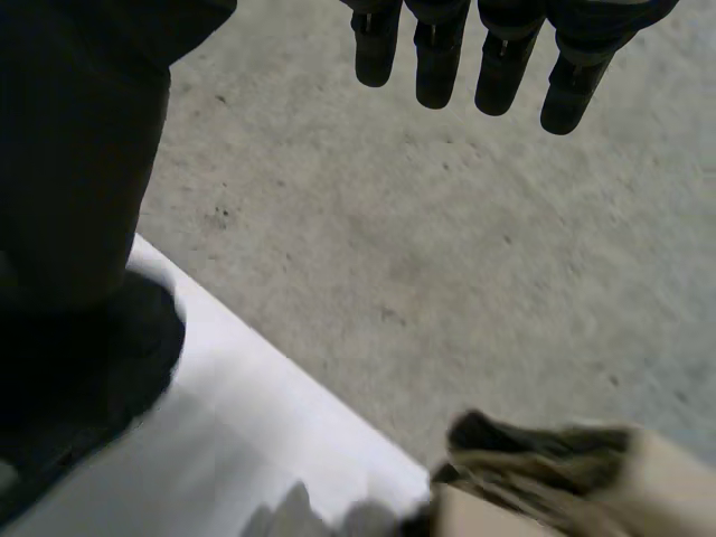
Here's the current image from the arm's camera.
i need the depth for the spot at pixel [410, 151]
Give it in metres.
0.430 metres.
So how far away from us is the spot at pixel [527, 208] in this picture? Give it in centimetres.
42.8 centimetres.
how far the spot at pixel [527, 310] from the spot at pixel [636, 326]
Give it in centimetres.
10.8 centimetres.
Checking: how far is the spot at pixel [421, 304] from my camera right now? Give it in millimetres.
452 millimetres.
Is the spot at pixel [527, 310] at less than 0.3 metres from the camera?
No.
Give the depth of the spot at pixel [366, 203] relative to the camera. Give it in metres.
0.442 metres.
